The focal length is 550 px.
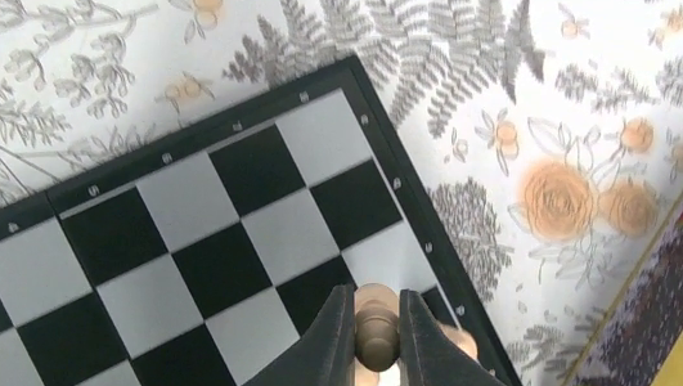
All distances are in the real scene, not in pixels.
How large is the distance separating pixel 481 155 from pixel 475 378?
19.7cm

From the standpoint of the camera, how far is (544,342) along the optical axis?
0.847ft

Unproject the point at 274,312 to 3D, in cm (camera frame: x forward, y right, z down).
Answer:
(23.3, -2.8, 5.0)

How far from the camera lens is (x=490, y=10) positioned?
0.280 m

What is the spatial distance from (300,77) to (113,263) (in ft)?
0.361

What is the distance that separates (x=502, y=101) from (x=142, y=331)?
7.71 inches

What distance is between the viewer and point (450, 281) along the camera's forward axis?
242 mm

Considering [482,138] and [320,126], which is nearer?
[320,126]

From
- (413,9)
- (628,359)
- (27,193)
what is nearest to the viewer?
(628,359)

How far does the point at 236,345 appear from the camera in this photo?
0.230 meters

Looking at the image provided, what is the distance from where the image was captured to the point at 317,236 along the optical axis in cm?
24.0

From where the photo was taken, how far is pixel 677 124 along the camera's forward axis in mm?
281

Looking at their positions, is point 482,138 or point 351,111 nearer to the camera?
point 351,111

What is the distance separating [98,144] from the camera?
9.97 inches

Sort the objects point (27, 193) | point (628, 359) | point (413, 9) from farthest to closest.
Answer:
1. point (413, 9)
2. point (27, 193)
3. point (628, 359)

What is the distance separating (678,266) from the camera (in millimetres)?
236

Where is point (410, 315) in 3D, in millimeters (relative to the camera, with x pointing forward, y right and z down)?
(117, 15, 27)

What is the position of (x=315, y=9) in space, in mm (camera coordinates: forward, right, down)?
(271, -11, -87)

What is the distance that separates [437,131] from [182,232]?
126 mm

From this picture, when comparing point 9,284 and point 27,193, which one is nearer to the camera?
point 9,284

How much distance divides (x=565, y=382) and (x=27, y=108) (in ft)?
0.905

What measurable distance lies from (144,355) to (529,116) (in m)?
0.208

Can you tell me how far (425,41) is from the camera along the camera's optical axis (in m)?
0.274
